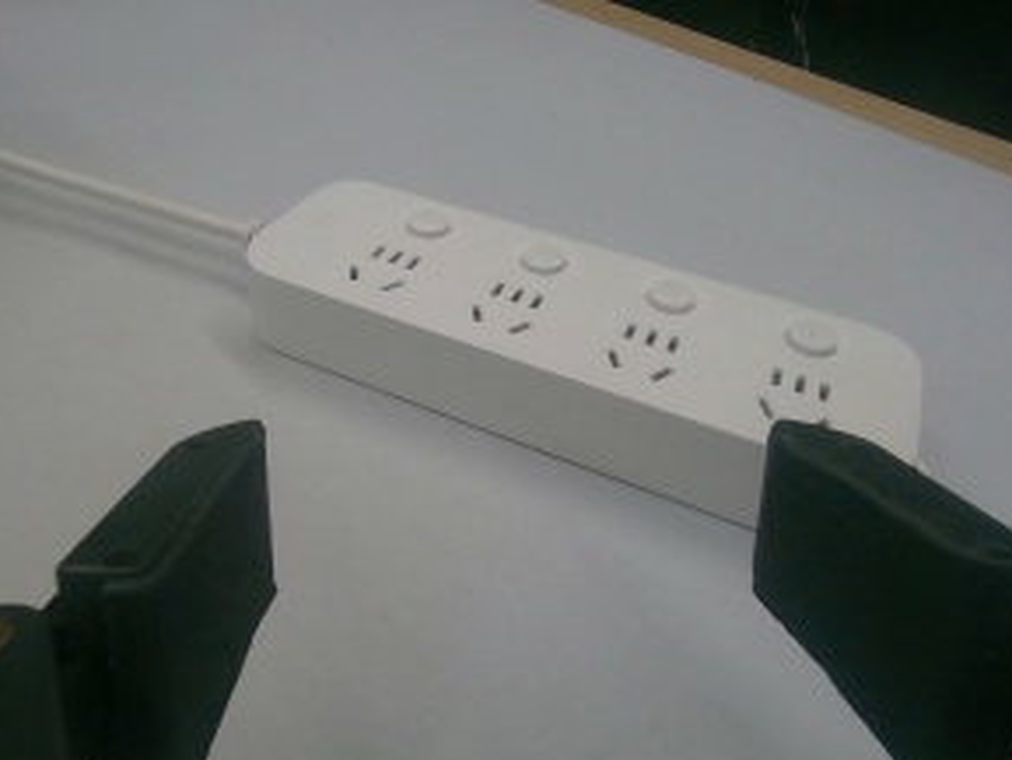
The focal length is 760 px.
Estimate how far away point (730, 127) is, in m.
0.397
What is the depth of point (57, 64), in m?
0.422
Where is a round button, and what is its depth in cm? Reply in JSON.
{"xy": [810, 337], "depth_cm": 21.7}
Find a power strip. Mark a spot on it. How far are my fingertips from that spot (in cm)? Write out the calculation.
Where the fingertips would meet: at (489, 464), depth ≈ 11.2 cm
Power strip: at (635, 365), depth ≈ 20.8 cm
Ahead = object depth − fingertip depth = 20.8 − 11.2 = 9.6 cm
Right of the fingertips ≈ 4.7 cm
Down from the fingertips ≈ -2.1 cm
Distance = √(ahead² + right² + down²) = √(9.6² + 4.7² + (-2.1)²) = 10.9 cm
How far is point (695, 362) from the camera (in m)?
0.209
